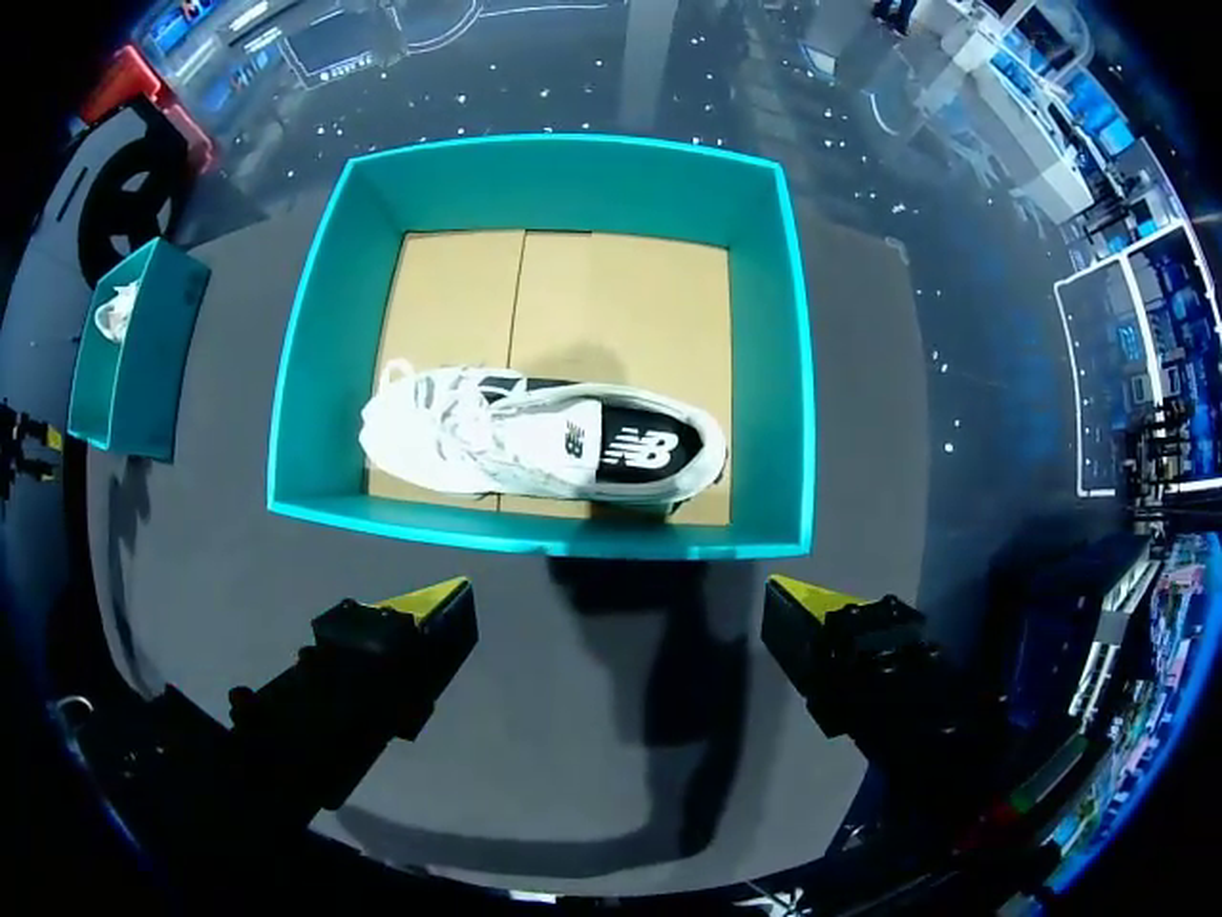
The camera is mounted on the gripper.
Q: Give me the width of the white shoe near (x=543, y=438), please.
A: 7.8 cm
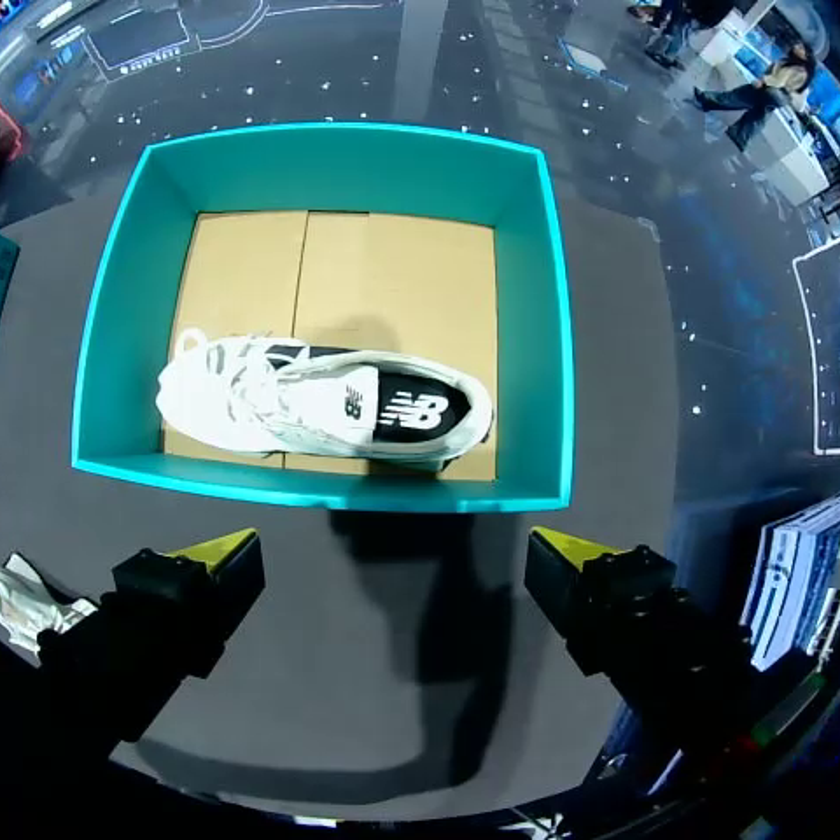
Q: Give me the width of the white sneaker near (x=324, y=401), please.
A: 7.9 cm
